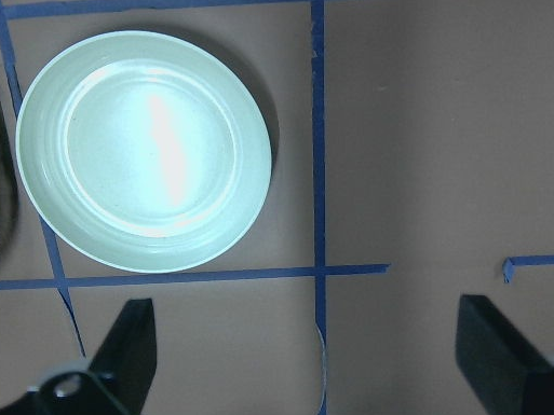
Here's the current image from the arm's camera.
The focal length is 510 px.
distance from camera to the surface at (330, 293): 47 centimeters
range to the surface at (18, 335): 49 centimeters
line length the surface at (112, 219) to the surface at (257, 12): 21 centimeters
the surface at (400, 114) camera depth: 40 centimeters
